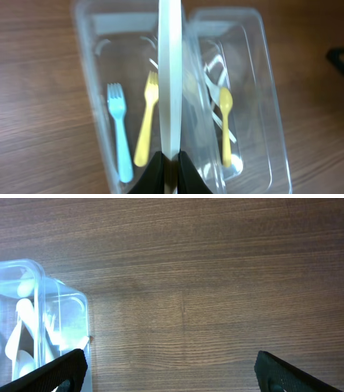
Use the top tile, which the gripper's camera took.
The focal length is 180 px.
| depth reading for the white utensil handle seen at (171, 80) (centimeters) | 8.4 |
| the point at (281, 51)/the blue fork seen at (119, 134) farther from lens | point at (281, 51) |
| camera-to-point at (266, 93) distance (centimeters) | 41.0 |
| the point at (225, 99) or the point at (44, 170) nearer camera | point at (44, 170) |
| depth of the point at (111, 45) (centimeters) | 29.0 |
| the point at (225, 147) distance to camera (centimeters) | 35.1 |
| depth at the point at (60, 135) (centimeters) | 25.8 |
